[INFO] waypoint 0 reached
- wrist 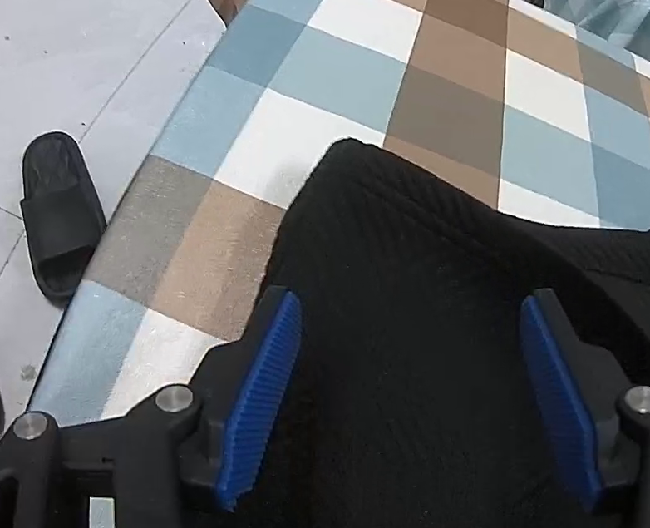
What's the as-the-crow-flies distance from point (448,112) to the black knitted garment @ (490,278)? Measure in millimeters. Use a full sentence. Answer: Going straight from point (448,112) to the black knitted garment @ (490,278) covers 134mm.
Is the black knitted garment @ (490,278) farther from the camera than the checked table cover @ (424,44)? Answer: No.
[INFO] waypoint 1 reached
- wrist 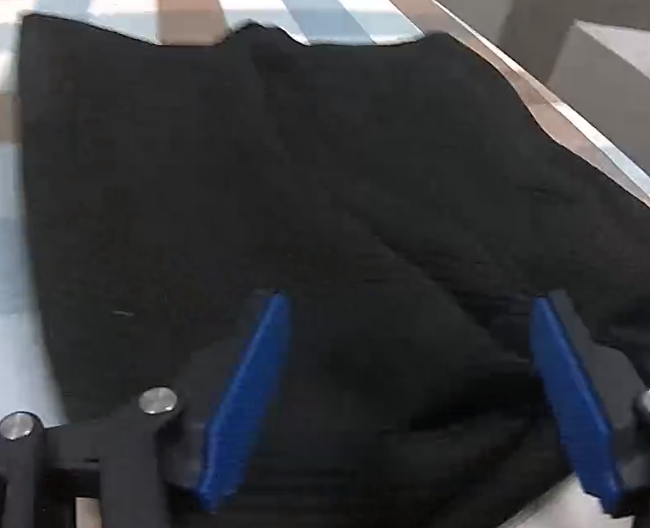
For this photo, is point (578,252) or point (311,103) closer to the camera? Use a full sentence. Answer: From the camera's viewpoint, the closer of point (578,252) and point (311,103) is point (578,252).
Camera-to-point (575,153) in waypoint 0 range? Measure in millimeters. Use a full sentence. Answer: From the lens, point (575,153) in waypoint 0 is about 310mm away.
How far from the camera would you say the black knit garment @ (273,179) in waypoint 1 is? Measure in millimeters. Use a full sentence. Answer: Looking through the camera, the black knit garment @ (273,179) in waypoint 1 is about 277mm away.
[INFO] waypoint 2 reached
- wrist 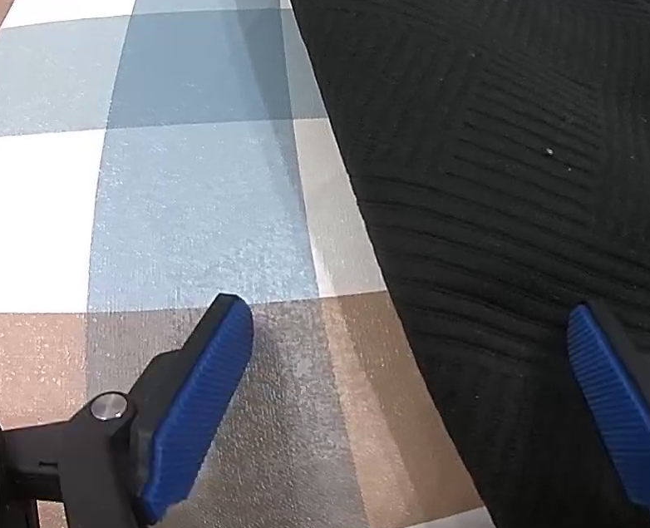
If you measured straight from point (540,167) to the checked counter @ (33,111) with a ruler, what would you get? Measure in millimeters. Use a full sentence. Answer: The 3D distance between point (540,167) and the checked counter @ (33,111) comes to 193mm.
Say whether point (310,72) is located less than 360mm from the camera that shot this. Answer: Yes.
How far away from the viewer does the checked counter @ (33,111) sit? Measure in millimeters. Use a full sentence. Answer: Judging by eye, the checked counter @ (33,111) is 176mm from the camera.
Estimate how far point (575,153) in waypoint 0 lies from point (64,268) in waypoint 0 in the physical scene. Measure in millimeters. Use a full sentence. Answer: The 3D distance between point (64,268) in waypoint 0 and point (575,153) in waypoint 0 comes to 679mm.
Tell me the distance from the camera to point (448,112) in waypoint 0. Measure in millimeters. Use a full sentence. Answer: Point (448,112) in waypoint 0 is at a depth of 298mm.
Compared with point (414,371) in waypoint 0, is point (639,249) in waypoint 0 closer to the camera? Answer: No.
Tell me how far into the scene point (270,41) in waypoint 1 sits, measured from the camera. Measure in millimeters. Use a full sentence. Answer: Judging by eye, point (270,41) in waypoint 1 is 390mm from the camera.
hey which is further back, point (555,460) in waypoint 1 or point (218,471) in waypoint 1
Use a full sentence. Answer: Seen from the camera, of point (555,460) in waypoint 1 and point (218,471) in waypoint 1 the further one is point (555,460) in waypoint 1.
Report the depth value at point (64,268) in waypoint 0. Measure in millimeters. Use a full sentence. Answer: Judging by eye, point (64,268) in waypoint 0 is 688mm from the camera.
